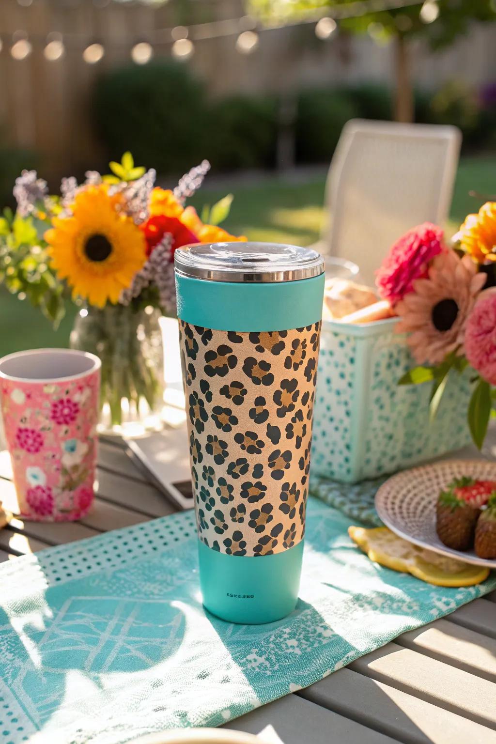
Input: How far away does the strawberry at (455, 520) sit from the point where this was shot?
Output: It's 0.775 meters away.
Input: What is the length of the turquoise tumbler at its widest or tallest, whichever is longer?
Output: Looks like 0.217 meters.
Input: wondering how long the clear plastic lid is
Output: That's around 0.083 meters.
